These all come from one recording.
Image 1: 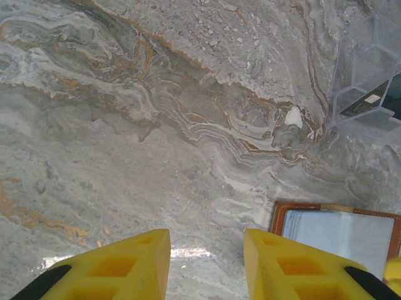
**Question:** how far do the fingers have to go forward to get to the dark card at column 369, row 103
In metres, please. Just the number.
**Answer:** 0.130

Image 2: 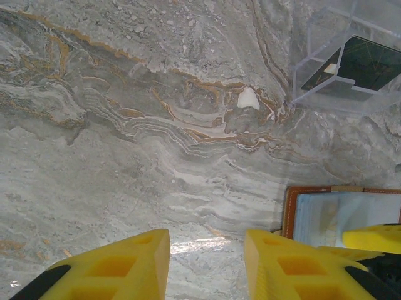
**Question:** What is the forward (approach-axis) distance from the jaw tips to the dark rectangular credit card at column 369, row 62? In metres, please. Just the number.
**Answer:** 0.144

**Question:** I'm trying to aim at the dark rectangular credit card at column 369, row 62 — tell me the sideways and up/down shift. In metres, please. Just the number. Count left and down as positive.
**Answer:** [-0.134, -0.051]

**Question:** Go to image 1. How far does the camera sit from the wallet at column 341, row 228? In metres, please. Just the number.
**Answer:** 0.244

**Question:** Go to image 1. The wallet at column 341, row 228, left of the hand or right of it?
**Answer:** right

